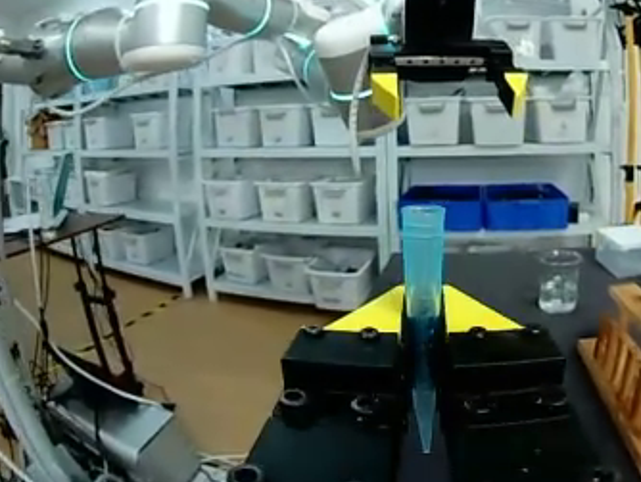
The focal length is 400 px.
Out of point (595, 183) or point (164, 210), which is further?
point (164, 210)

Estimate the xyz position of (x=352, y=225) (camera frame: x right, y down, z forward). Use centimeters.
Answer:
(16.8, -8.3, 215.9)

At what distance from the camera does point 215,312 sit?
7.959 ft

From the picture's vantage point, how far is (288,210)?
227.0cm

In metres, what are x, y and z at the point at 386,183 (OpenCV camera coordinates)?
(0.336, -0.293, 2.026)

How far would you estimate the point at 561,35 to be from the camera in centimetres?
152.0

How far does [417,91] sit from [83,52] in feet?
6.783

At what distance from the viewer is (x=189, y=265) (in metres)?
2.732

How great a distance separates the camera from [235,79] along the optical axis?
2194mm

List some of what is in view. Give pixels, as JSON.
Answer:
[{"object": "test tube", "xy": [421, 256]}]

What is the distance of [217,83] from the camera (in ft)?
7.386

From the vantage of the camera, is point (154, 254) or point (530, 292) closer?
point (530, 292)

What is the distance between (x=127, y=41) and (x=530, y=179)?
91.88 inches

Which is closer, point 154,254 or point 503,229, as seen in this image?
point 503,229

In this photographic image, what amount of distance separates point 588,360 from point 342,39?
1.644 feet

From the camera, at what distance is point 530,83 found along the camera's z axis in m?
1.850

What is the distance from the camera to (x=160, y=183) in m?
3.147

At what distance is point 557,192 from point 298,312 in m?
1.601
